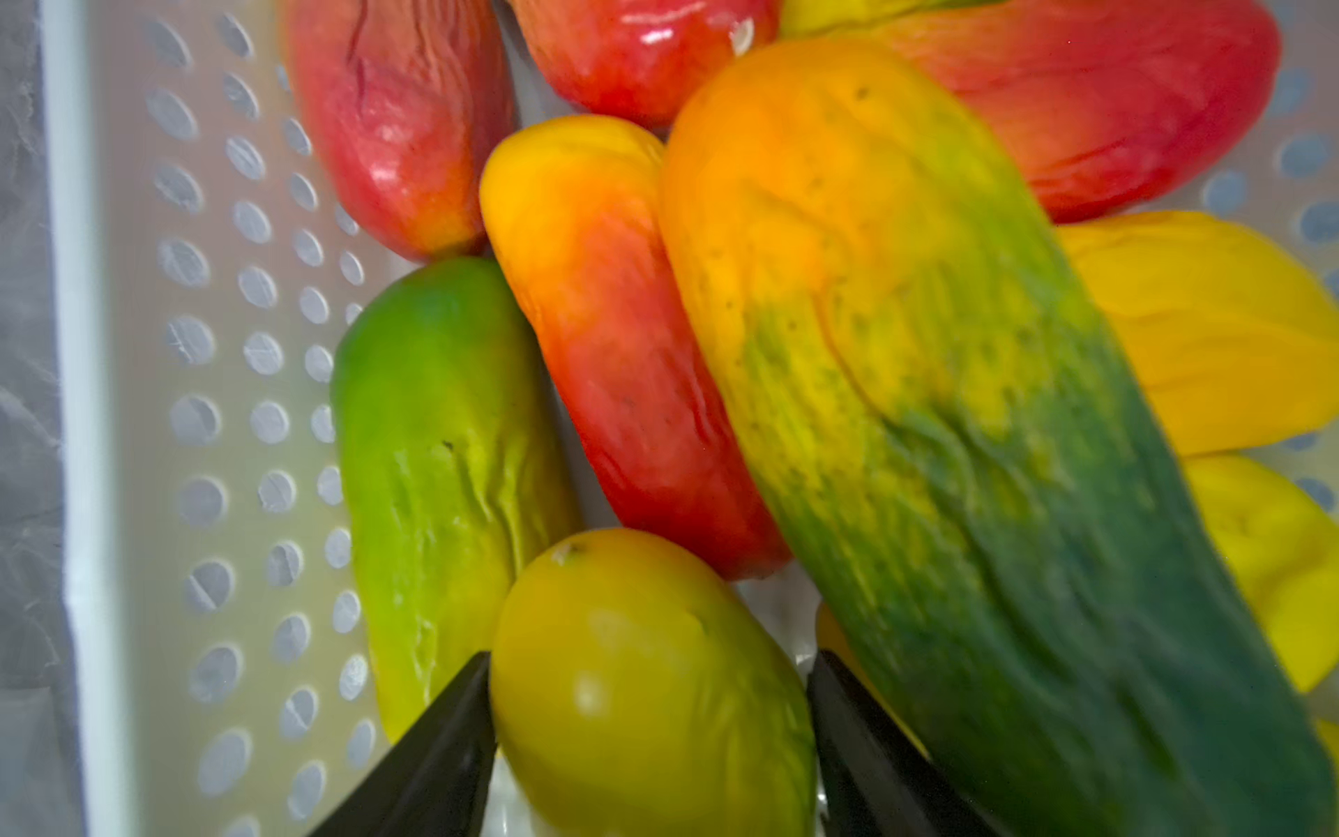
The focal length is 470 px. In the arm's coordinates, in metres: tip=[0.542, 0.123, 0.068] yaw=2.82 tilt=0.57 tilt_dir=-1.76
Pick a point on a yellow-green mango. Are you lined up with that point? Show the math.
Yellow-green mango: pixel (636, 723)
Spot straight below the gripper: (659, 676)
Offset right in the image: about -0.001 m
Offset up in the image: about 0.006 m, after correcting for the viewing angle (in raw pixels, the point is below the landing spot)
Image right, in the arm's axes = (cos(yaw), sin(yaw)) = (cos(2.82), sin(2.82)) = (-0.949, 0.316)
Image up, in the arm's axes = (-sin(yaw), cos(yaw)) = (-0.316, -0.949)
Move = offset right * image right + offset up * image up = -0.001 * (-0.949, 0.316) + 0.006 * (-0.316, -0.949) = (-0.001, -0.006) m
New position = tip + move = (0.542, 0.123) + (-0.001, -0.006) = (0.541, 0.117) m
Distance to move = sqrt((-0.001)^2 + (-0.006)^2) = 0.006 m
Lined up (within 0.02 m)? 0.006 < 0.02, so yes
